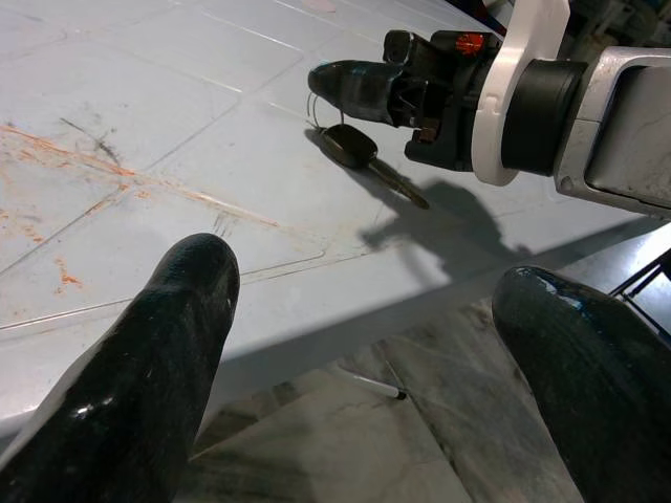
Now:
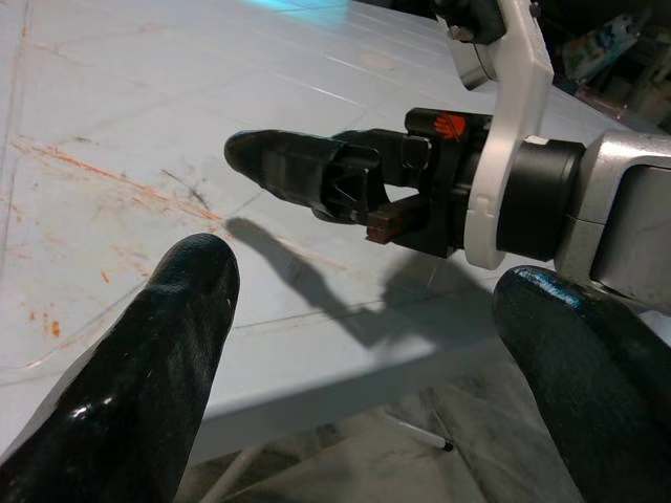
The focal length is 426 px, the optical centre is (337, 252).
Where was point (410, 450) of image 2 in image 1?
[365, 401]
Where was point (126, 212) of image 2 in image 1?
[14, 168]
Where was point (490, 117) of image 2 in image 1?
moved
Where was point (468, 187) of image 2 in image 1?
moved
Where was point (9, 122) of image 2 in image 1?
out of view
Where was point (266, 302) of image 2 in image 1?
hidden
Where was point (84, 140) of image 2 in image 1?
out of view
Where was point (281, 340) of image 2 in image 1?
hidden
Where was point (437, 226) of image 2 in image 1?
moved
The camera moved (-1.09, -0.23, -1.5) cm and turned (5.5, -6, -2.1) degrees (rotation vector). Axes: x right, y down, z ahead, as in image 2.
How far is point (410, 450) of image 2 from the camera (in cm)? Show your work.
Same point in image 1: (365, 401)
Lens distortion: small
Without the rotation = (365, 401) rotated by (-5.5, 6, 2.1) degrees = (406, 453)
Parallax in x = 406 - 410 = -4 px, too small to triangulate
Depth: about 88.1 cm
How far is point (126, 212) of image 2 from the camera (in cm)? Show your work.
Same point in image 1: (14, 168)
Lens distortion: small
Without the rotation = (14, 168) rotated by (-5.5, 6, 2.1) degrees = (86, 204)
Parallax in x = 86 - 126 = -40 px
Pixels from centre = 86 - 337 = -251 px
Depth = (focal length * move right - pixels from centre * move ahead) / parallax = (426 * (-1.09) - (-251) * (-1.5)) / (-40) = (-464.34 - 376.5) / (-40) = -840.84 / (-40) = 21.0 cm
